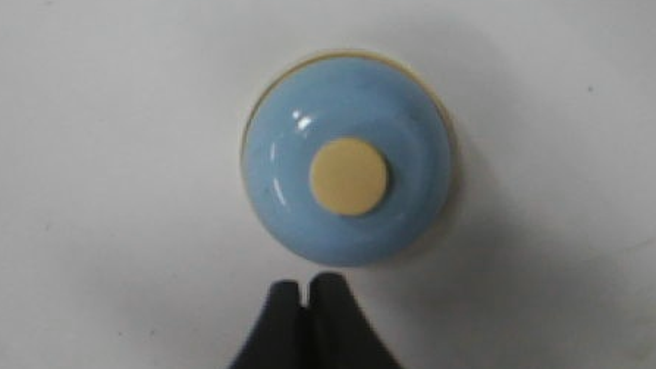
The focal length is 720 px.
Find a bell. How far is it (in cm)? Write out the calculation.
Pixel: (348, 160)
Opposite edges: (272, 234), (421, 84)
Size in pixels = √((421 - 272)² + (234 - 84)²) = 211 px
Physical size ≈ 5.9 cm
Depth = focal length × physical size / size in pixels = 720 × 5.9 / 211 = 20.1 cm
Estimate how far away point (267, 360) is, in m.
0.087
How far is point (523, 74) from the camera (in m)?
0.223
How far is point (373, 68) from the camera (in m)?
0.197
